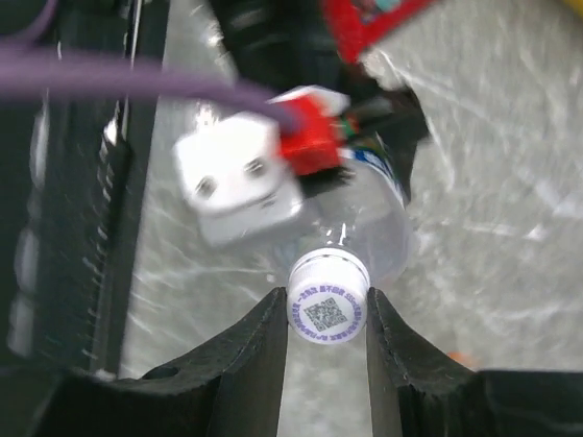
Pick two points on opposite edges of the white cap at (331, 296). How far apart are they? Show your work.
True size ≈ 2.7 cm
Endpoints: (288, 296), (365, 296)
Size in the image = 365 − 288 = 77 px
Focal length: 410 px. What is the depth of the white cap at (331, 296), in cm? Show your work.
Depth = focal length × true size / size in the image = 410 × 2.7 / 77 = 14.4 cm
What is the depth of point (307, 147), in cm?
11.5
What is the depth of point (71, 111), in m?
0.390
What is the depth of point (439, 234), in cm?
44.4
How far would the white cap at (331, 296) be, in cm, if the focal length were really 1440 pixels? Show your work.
Depth = focal length × true size / size in the image = 1440 × 2.7 / 77 = 50.5 cm
